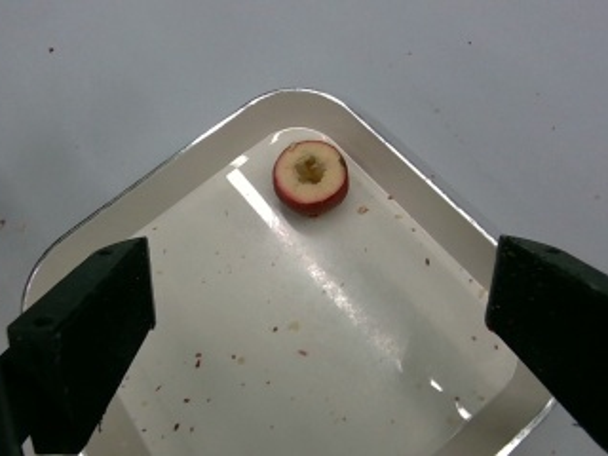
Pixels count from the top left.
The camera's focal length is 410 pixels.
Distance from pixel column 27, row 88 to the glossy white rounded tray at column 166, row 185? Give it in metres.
0.112
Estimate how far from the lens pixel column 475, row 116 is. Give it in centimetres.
18.4
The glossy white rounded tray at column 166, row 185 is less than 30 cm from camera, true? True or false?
true
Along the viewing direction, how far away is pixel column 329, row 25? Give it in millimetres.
208
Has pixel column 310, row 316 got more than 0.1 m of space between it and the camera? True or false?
true
